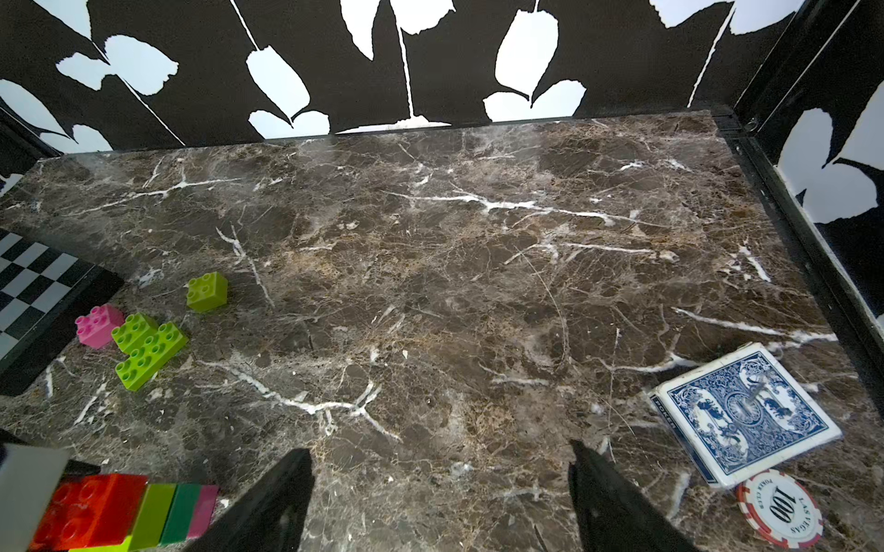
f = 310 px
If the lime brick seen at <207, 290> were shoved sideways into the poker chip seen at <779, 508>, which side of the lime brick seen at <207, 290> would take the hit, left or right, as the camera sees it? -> right
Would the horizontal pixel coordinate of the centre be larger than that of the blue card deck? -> no
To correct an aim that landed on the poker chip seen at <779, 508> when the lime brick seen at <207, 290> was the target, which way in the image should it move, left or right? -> left
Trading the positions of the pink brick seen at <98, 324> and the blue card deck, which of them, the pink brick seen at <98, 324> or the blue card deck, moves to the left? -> the blue card deck
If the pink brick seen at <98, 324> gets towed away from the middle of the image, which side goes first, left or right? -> left
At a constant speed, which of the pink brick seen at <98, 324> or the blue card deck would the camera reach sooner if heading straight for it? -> the blue card deck
